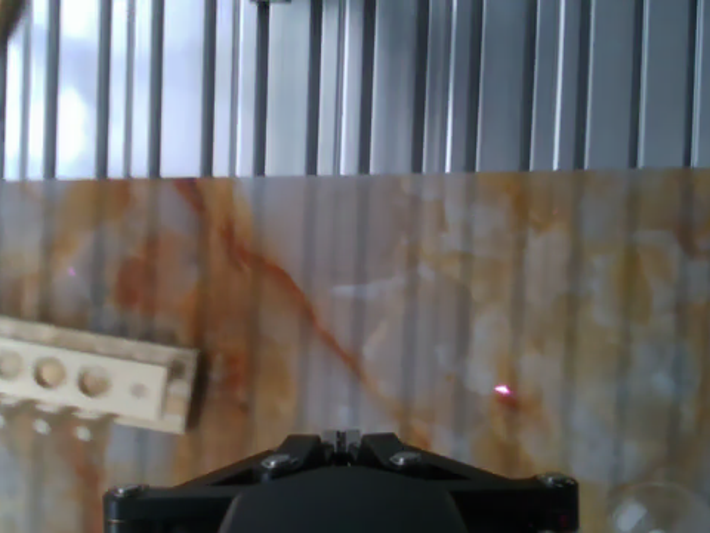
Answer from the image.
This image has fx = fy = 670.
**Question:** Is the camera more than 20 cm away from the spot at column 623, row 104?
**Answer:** Yes.

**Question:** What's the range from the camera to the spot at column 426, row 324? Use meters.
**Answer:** Approx. 0.507 m.

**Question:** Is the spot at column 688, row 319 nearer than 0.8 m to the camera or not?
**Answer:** Yes.

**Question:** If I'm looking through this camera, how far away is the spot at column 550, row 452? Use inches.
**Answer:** Approx. 20.0 in.

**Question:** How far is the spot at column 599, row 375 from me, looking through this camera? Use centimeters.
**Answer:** Approx. 50.5 cm.

